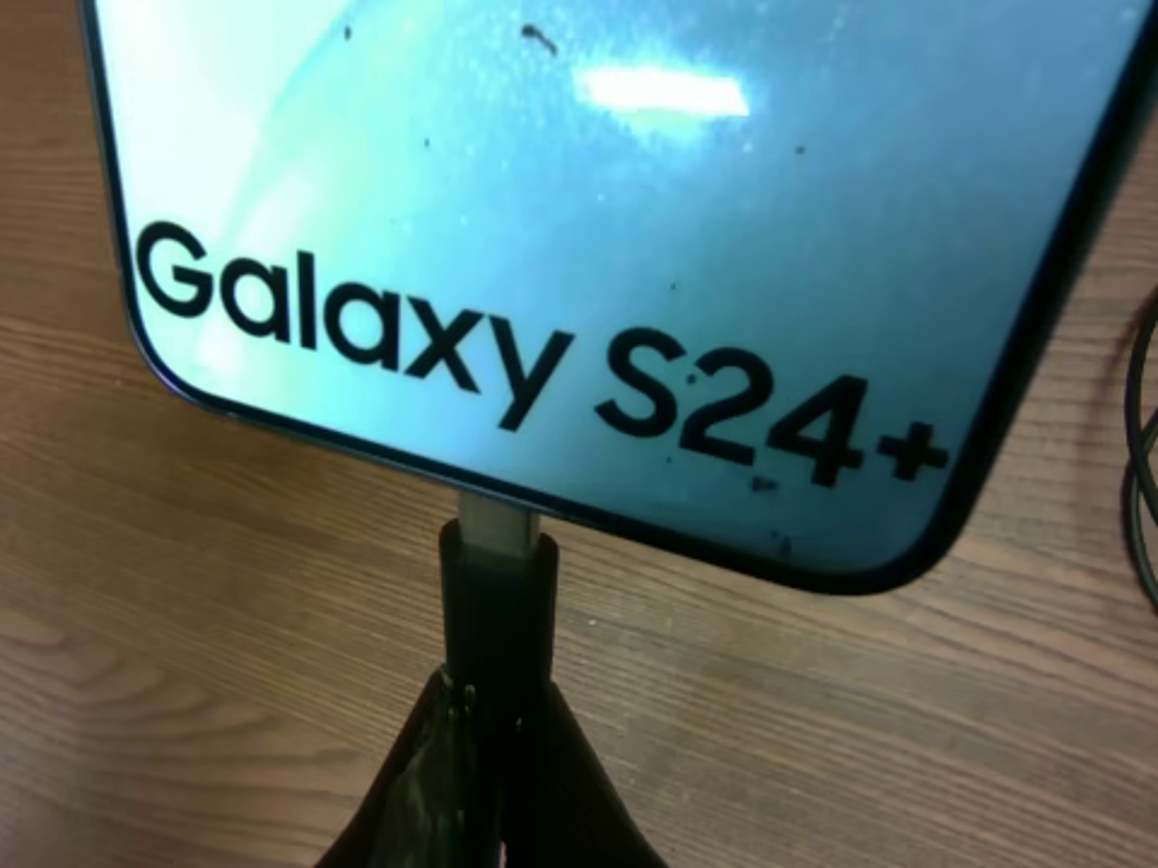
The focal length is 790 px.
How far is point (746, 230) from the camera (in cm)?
4.9
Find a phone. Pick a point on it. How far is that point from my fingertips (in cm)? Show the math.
Where the fingertips would meet: at (512, 718), depth ≈ 9.5 cm
Phone: at (626, 256), depth ≈ 5.2 cm
Forward = object depth − fingertip depth = 5.2 − 9.5 = -4.3 cm
Right of the fingertips ≈ 0.8 cm
Down from the fingertips ≈ -4.6 cm
Total distance = √(forward² + right² + down²) = √((-4.3)² + 0.8² + (-4.6)²) = 6.3 cm
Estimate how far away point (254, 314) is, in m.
0.06
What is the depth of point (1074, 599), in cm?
29.4
